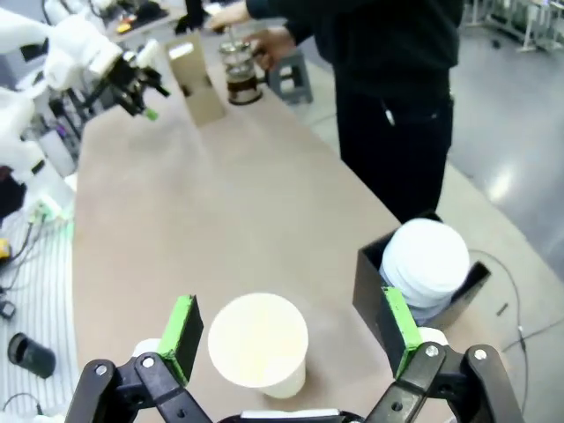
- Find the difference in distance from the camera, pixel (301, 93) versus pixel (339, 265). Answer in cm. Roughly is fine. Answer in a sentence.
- I'd say 198 cm.
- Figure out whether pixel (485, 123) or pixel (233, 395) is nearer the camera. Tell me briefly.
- pixel (233, 395)
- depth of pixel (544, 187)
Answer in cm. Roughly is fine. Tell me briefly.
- About 160 cm from the camera.
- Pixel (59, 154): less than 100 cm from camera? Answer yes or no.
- no
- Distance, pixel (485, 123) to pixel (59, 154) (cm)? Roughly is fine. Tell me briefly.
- 340 cm
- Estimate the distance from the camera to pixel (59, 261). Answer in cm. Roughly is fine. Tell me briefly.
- About 78 cm from the camera.
